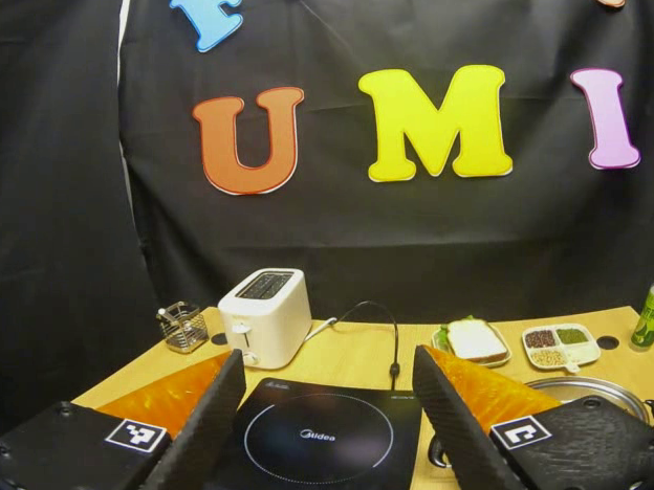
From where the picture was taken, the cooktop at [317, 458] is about 0.342 metres away.
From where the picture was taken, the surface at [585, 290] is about 0.684 metres away.
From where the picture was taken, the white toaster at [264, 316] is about 0.560 metres away.
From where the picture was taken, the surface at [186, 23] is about 0.722 metres away.
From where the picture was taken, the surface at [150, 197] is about 0.896 metres away.
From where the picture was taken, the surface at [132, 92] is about 0.816 metres away.
